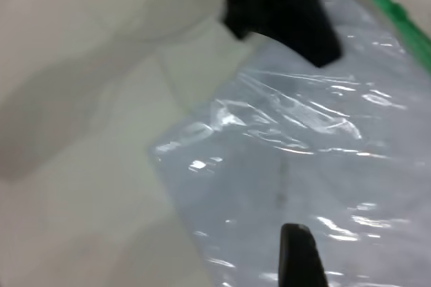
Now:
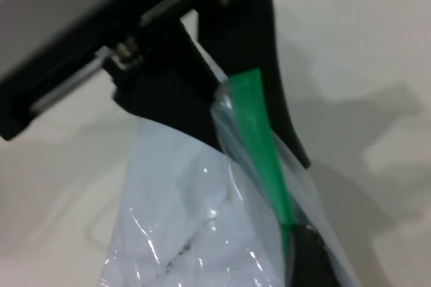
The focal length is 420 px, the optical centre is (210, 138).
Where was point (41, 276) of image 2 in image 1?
[103, 219]
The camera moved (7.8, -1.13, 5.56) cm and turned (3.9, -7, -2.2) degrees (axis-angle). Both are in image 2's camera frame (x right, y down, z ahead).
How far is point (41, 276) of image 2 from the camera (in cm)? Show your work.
In image 1: (103, 219)
Lens distortion: small
Corrected for the turn = (103, 219) rotated by (-3.9, 7, 2.2) degrees = (152, 244)
Shift in x = 152 − 41 = 111 px
Pixels from centre = 152 − 210 = -58 px
Depth = (focal length × move right − pixels from centre × move ahead) / shift = (420 × 7.8 − (-58) × 5.56) / 111 = (3276 − (-322.48)) / 111 = 3598.48 / 111 = 32.4 cm
